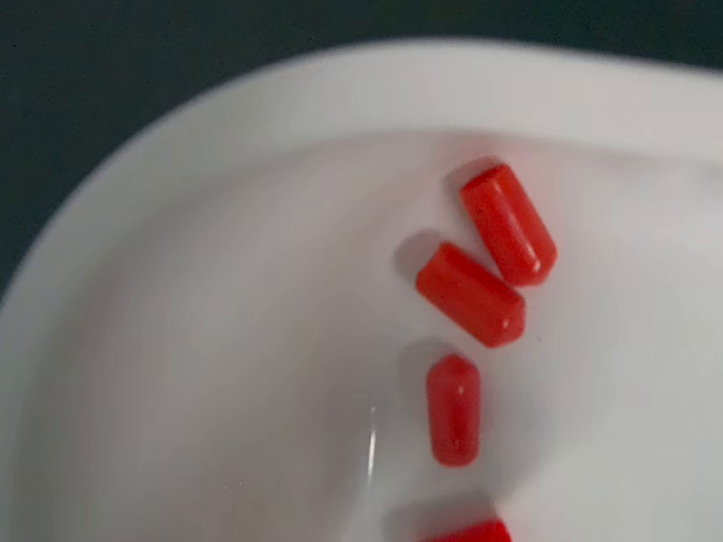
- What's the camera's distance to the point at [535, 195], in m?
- Estimated at 0.102 m.
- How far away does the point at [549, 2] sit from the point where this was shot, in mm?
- The point at [549, 2] sits about 96 mm away.
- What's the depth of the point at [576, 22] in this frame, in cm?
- Its depth is about 9.5 cm.
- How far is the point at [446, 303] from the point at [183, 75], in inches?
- Close to 2.3 in.
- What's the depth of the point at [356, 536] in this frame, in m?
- Roughly 0.132 m from the viewpoint.
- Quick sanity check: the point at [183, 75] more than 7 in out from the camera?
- no
